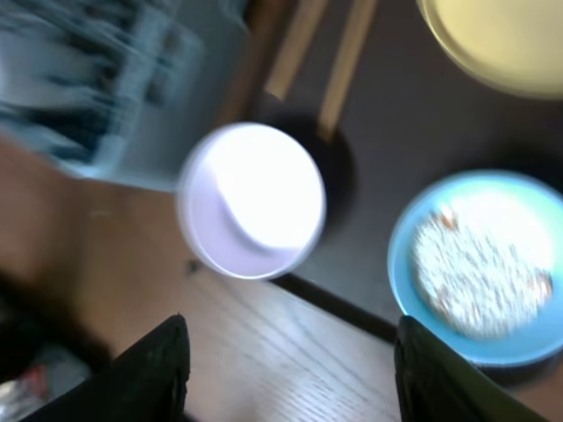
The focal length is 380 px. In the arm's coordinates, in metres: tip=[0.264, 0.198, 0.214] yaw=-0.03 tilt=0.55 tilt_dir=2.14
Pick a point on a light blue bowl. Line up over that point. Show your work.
Light blue bowl: at (540, 339)
Going straight down, the gripper lands at: (380, 259)
Gap right in the image ~ 0.104 m
Gap up in the image ~ -0.044 m
Image right, in the arm's axes = (cos(yaw), sin(yaw)) = (cos(-0.03), sin(-0.03)) = (1.000, -0.030)
Image up, in the arm's axes = (-sin(yaw), cos(yaw)) = (0.030, 1.000)
Move = gap right * image right + gap up * image up = 0.104 * (1.000, -0.030) + (-0.044) * (0.030, 1.000) = (0.103, -0.047) m
Target = tip + move = (0.264, 0.198) + (0.103, -0.047) = (0.367, 0.151) m
Distance to move = sqrt(0.103**2 + (-0.047)**2) = 0.113 m
Lined up before moving (within 0.02 m)? 0.113 >= 0.02, so no
